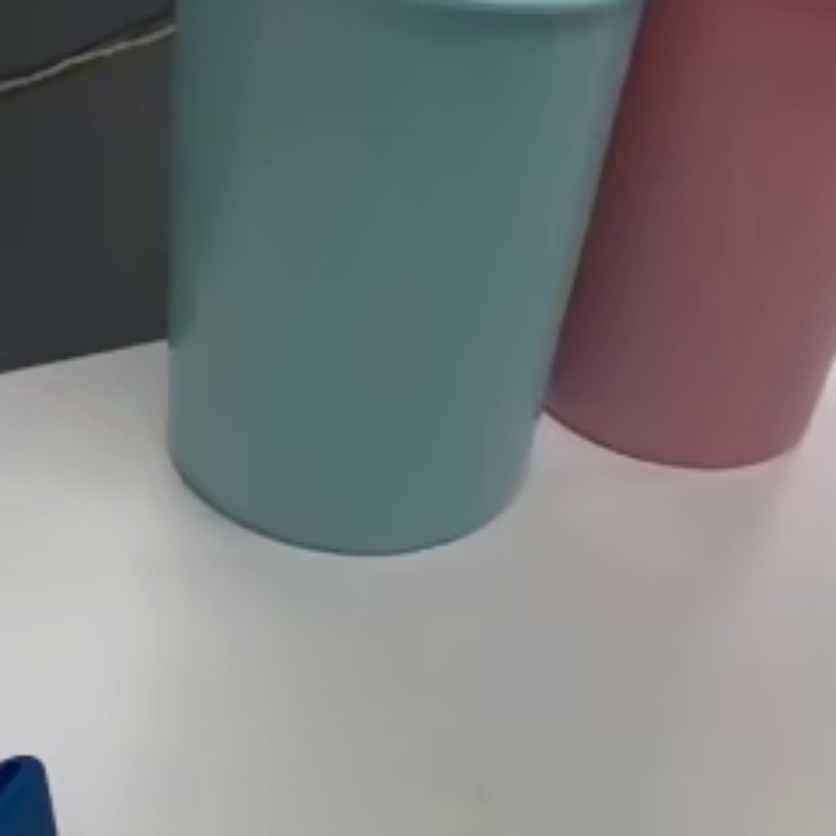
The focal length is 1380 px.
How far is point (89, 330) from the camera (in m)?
2.059
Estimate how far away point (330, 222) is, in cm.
43.6
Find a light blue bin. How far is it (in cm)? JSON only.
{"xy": [393, 131], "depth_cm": 41.6}
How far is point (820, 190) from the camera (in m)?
0.533
